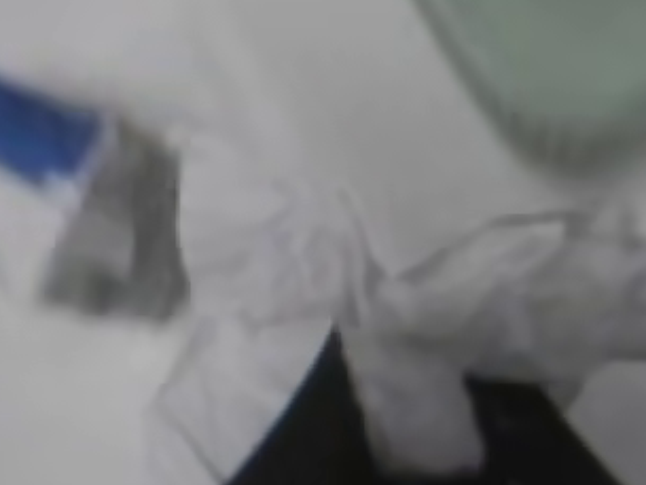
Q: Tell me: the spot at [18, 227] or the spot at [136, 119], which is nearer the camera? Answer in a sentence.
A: Of the spot at [18, 227] and the spot at [136, 119], the one in front from the camera's view is the spot at [18, 227].
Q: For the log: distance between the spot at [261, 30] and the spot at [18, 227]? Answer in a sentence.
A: The real-world distance between the spot at [261, 30] and the spot at [18, 227] is approximately 13.0 centimetres.
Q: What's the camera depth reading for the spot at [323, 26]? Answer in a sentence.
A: From where the picture was taken, the spot at [323, 26] is about 31.6 centimetres away.
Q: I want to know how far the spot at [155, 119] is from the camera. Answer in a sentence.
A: The distance from the camera to the spot at [155, 119] is 31.8 centimetres.
